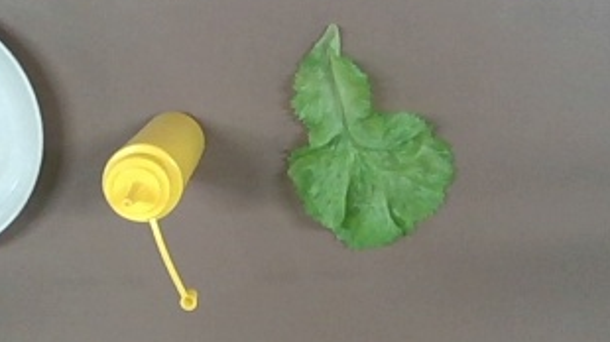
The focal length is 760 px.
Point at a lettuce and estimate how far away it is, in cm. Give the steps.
Location: (368, 160)
Edges: (292, 88), (419, 223)
Span in the image = sqrt((419 - 292)**2 + (223 - 88)**2) = 185 px
Physical span ~ 14.3 cm
Depth = focal length * physical span / span in the image = 760 * 14.3 / 185 = 58.7 cm
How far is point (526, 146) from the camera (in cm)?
58.7
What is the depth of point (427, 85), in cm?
58.0
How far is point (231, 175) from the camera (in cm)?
59.4
